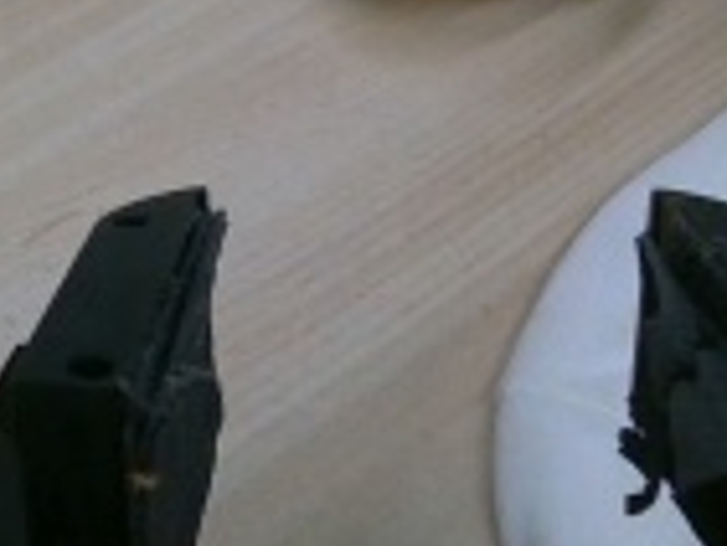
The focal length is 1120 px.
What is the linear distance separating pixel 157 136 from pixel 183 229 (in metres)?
0.086

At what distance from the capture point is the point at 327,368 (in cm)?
15.2

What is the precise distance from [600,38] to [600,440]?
8.0cm

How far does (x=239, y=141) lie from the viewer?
169mm

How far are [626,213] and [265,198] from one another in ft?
0.181

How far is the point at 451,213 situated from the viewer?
0.170m

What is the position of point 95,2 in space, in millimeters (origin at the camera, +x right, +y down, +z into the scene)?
(-43, -44, 178)

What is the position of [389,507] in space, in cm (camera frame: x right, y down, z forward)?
(0.3, 3.0, 14.3)

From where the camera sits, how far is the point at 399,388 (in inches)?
6.00

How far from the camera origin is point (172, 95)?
171 mm

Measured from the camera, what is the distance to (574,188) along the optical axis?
17.7 centimetres

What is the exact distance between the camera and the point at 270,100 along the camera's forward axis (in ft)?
0.572

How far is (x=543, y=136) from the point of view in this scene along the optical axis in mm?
182

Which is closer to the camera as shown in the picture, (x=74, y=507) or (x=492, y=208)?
(x=74, y=507)

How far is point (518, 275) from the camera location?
166mm

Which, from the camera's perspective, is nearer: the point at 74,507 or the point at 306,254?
the point at 74,507

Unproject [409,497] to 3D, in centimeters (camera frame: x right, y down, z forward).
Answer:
(0.6, 2.9, 14.5)

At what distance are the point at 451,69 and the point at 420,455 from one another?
69 millimetres

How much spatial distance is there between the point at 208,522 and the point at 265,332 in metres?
0.028

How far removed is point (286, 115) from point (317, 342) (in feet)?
0.130
